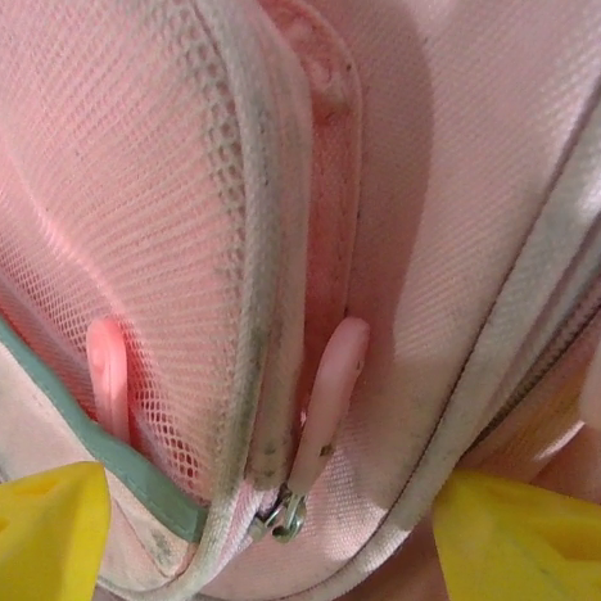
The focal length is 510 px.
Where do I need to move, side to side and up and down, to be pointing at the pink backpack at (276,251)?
0.0 centimetres right; 4.9 centimetres up.

